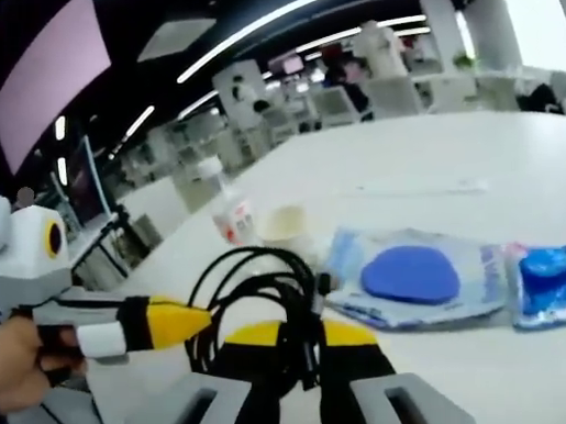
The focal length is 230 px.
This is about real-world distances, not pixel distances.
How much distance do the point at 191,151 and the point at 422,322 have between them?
3301 millimetres

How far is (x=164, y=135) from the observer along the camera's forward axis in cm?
473.3

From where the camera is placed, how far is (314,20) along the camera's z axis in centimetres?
372.3

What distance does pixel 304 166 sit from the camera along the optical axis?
2.211ft

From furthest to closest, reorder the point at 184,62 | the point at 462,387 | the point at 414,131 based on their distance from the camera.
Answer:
the point at 184,62 > the point at 414,131 > the point at 462,387

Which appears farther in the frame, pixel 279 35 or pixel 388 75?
pixel 279 35

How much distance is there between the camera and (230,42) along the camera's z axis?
3.49 meters

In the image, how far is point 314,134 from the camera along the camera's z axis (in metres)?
1.01

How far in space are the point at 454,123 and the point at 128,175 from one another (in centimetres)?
565.1

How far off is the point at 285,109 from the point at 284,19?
2.86 meters

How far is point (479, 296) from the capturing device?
0.15m

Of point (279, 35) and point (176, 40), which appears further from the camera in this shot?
point (279, 35)

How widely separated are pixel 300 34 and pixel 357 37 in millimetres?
2891

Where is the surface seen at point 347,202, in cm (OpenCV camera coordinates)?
(11.8, -1.7, 41.4)

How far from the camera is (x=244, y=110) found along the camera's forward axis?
3.05 m

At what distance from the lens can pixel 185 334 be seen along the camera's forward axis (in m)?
0.13

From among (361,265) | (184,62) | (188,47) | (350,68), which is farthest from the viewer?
(184,62)

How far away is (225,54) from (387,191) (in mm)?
5497

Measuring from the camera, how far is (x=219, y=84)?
457.4cm

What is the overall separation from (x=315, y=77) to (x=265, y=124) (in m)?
1.27

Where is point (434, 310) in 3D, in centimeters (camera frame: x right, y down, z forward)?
(14.2, 9.3, 17.2)

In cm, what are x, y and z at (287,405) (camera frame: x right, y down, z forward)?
(0.0, 17.4, 15.6)

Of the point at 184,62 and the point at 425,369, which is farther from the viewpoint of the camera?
the point at 184,62
